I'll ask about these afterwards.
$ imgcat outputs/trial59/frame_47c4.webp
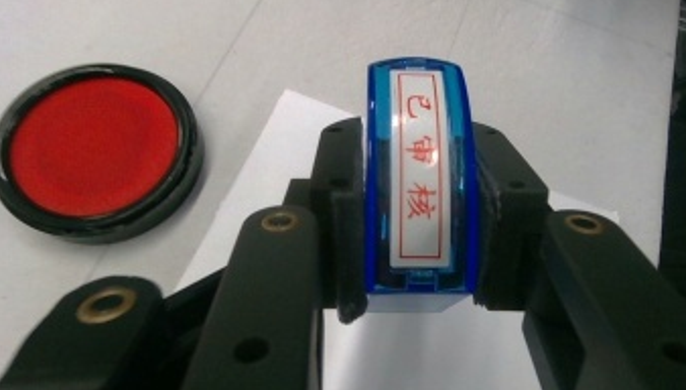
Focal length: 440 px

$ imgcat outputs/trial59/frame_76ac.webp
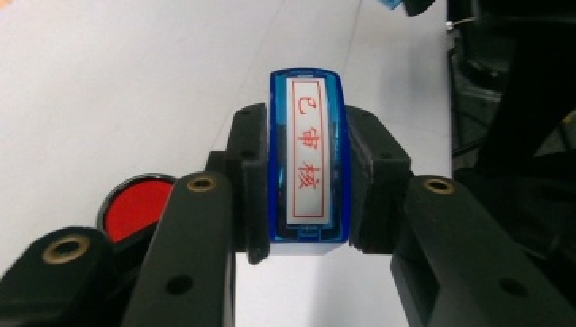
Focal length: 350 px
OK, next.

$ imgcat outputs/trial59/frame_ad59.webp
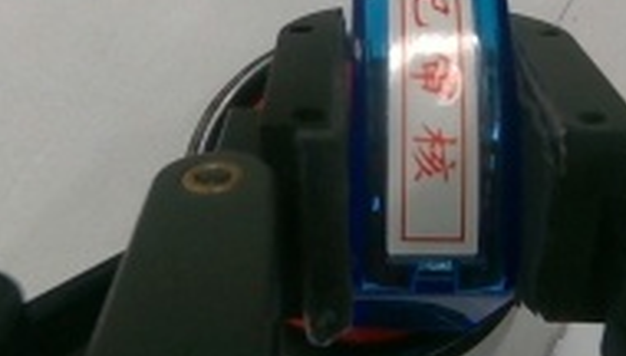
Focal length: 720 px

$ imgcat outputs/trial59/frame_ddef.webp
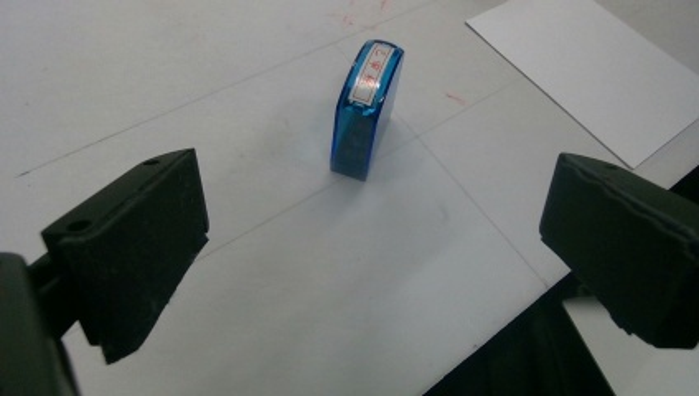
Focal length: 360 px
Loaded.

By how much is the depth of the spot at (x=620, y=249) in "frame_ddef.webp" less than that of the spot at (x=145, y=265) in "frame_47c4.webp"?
9.1 centimetres

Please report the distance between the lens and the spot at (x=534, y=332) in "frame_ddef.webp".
16.9 centimetres

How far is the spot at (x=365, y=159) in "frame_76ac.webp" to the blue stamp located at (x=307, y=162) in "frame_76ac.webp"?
1.8 centimetres

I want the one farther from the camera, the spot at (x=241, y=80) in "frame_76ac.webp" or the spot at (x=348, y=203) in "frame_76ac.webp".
the spot at (x=241, y=80) in "frame_76ac.webp"

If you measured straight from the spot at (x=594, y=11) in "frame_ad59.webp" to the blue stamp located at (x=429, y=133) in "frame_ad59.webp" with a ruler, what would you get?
8.6 centimetres

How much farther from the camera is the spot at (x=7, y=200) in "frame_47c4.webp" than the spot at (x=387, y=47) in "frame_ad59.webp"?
5.7 centimetres

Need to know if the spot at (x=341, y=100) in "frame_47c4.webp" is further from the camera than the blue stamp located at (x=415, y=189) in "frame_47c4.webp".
yes

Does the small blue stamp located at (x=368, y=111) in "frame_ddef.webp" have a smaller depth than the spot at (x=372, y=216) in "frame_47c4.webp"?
no

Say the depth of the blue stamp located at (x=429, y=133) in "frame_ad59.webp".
9.7 centimetres

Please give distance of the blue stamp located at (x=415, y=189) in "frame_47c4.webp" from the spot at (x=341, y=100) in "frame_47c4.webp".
10.8 centimetres

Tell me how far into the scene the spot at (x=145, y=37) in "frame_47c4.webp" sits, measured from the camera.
19.8 centimetres

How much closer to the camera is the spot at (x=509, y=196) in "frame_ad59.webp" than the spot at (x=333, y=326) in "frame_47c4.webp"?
5.8 centimetres

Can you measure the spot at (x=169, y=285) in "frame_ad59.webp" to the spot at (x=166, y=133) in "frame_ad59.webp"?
9.2 centimetres

